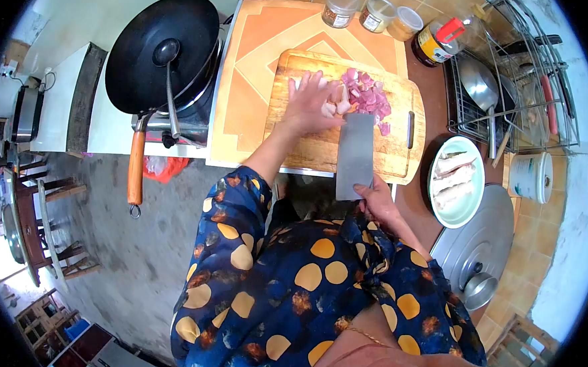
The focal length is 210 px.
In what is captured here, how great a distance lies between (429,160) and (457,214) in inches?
7.20

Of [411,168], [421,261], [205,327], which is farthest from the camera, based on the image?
[411,168]

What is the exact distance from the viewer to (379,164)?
0.446 m

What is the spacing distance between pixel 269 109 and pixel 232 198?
0.730 feet

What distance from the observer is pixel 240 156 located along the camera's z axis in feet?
1.482

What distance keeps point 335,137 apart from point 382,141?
0.372 feet

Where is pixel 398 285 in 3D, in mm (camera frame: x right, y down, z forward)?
(125, 124, 202)

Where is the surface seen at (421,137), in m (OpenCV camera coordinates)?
(0.329, -0.116, 0.444)

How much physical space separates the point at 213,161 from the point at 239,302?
34.9 cm

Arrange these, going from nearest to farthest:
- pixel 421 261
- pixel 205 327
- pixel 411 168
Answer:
pixel 205 327
pixel 421 261
pixel 411 168

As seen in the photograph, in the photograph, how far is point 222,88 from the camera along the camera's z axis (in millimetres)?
434

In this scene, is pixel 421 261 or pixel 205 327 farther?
pixel 421 261

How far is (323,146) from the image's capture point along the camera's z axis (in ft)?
1.453

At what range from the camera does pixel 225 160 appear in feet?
1.481

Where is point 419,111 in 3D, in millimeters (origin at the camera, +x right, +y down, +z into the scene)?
(326, -184, 437)

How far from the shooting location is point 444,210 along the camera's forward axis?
44.5 centimetres

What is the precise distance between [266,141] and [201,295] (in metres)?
0.274

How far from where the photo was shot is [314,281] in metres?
0.194

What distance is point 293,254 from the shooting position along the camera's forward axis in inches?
9.24

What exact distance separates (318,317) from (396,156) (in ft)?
1.340

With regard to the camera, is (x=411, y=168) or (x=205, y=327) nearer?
(x=205, y=327)

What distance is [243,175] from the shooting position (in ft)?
1.044
